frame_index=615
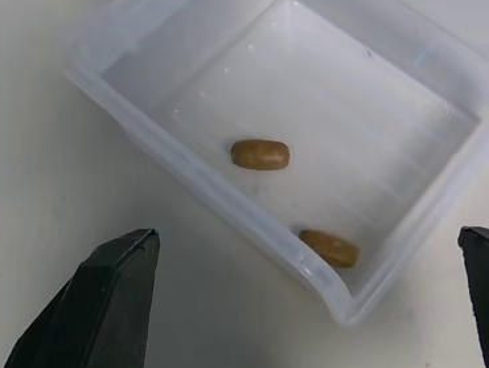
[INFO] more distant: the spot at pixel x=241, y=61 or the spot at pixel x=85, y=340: the spot at pixel x=241, y=61
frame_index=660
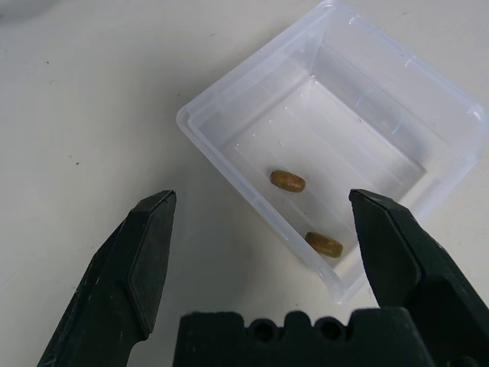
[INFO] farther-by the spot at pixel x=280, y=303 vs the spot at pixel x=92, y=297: 7 centimeters
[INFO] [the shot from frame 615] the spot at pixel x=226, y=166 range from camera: 18 centimeters
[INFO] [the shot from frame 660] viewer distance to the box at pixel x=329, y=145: 17 centimeters
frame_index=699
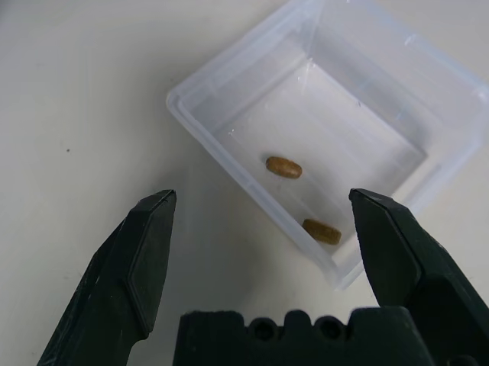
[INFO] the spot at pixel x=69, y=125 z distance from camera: 18 centimeters
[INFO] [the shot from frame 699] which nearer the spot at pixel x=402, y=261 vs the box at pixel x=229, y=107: the spot at pixel x=402, y=261
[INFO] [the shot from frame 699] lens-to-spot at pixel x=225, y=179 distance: 16 centimeters
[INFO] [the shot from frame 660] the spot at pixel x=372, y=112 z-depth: 18 centimeters
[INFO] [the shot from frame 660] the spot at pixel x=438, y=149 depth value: 16 centimeters
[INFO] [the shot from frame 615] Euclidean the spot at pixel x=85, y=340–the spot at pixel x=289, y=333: 8 centimeters
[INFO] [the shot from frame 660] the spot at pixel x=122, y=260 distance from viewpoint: 8 centimeters
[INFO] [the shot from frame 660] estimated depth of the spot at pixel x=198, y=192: 17 centimeters
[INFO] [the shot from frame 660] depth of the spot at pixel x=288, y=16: 21 centimeters
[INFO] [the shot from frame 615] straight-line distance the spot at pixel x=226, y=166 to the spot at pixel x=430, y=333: 8 centimeters
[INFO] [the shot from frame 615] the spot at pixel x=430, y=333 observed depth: 15 centimeters
